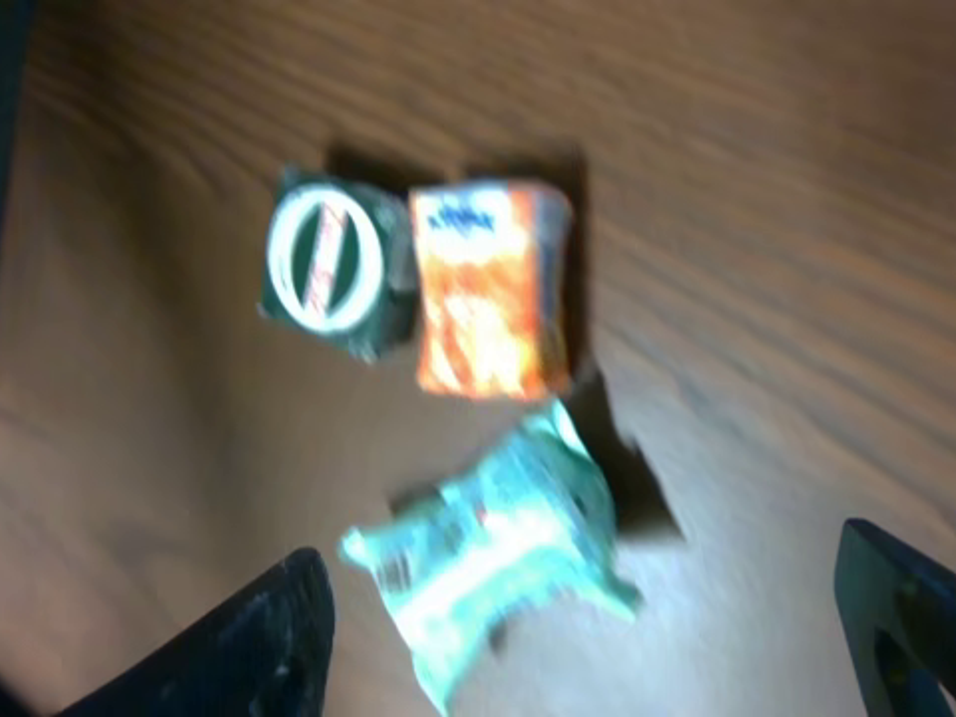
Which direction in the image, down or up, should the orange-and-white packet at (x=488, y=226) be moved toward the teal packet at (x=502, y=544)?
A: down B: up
A
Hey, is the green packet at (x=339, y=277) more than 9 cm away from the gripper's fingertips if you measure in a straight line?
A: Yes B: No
A
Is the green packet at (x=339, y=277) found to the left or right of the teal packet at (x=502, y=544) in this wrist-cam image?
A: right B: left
B
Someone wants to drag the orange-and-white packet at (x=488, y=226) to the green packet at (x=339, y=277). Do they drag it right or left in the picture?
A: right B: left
B
